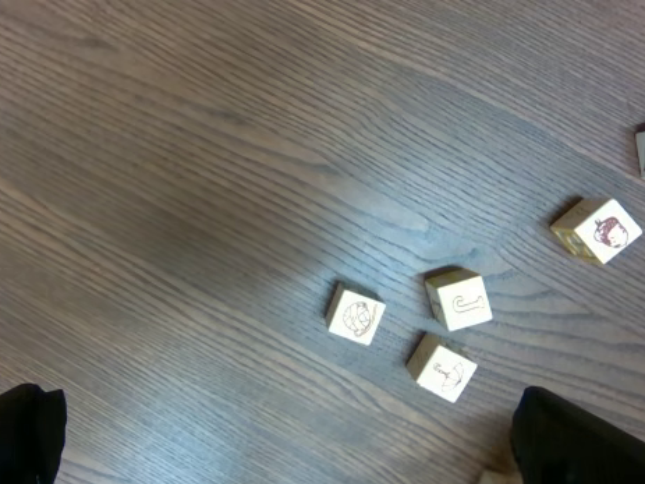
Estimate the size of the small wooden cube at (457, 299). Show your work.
Actual size ≈ 3.5 cm
Edge pixels: (431, 306), (485, 292)
Size in the image = √((485 − 431)² + (306 − 292)²) = 56 px
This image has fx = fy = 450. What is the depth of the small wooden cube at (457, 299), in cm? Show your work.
Distance from the camera = focal length × actual size ÷ size in the image = 450 × 3.5 ÷ 56 = 28.1 cm
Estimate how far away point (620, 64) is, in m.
0.296
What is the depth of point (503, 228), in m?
0.313
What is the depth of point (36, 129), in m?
0.321
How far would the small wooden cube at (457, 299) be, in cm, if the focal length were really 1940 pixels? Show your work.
Distance from the camera = focal length × actual size ÷ size in the image = 1940 × 3.5 ÷ 56 = 121.2 cm
